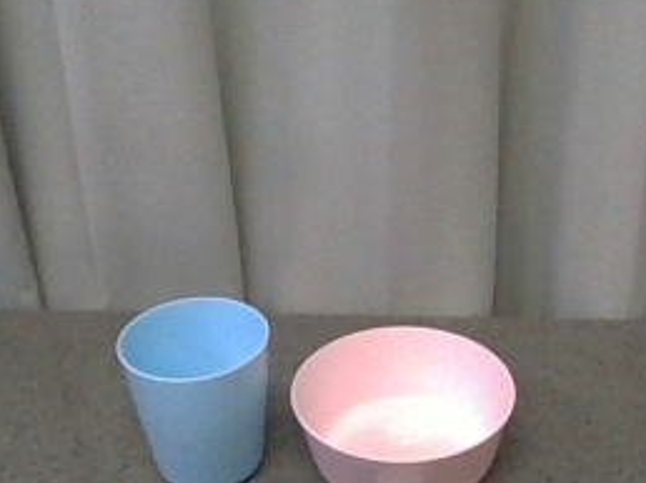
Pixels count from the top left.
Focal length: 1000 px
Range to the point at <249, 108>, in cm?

63.5 centimetres

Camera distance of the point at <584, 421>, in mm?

564 millimetres

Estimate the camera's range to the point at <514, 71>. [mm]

621 millimetres

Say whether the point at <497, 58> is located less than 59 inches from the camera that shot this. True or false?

true

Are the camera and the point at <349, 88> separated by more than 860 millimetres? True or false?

false

